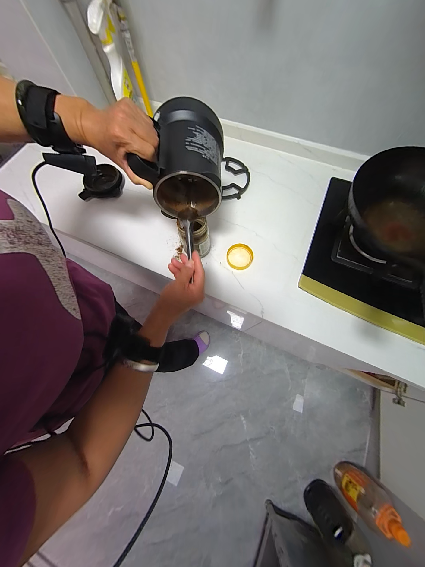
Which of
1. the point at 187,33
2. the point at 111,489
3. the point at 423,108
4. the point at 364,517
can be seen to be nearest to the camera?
the point at 423,108

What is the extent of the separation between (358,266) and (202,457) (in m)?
1.267

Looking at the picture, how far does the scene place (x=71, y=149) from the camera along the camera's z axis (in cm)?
29.0

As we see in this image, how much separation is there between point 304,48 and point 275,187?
0.300 metres

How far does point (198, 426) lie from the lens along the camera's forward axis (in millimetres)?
1087

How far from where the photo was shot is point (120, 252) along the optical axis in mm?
536

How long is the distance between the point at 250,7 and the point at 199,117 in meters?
0.393

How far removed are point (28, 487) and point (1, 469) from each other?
2.7 cm

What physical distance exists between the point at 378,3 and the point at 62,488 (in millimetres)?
911

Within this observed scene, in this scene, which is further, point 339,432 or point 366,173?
point 339,432

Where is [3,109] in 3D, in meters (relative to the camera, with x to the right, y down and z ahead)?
(-0.275, -0.228, 0.237)

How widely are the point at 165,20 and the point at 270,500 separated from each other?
1978 millimetres

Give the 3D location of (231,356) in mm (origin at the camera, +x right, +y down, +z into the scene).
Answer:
(122, 477, 1174)

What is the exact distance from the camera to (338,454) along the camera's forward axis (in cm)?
100.9

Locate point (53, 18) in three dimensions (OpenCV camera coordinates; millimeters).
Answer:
(-393, -655, 447)

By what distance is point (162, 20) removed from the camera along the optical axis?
0.494 m

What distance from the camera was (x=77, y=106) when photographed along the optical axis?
0.260 meters

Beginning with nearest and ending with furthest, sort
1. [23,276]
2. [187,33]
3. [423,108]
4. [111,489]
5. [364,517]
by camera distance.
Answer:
[23,276]
[423,108]
[187,33]
[364,517]
[111,489]

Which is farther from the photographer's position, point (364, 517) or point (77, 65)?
point (364, 517)

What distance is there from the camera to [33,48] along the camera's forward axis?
0.489m

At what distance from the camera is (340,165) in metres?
0.590

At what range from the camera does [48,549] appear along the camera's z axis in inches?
34.44

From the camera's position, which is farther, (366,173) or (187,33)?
(187,33)
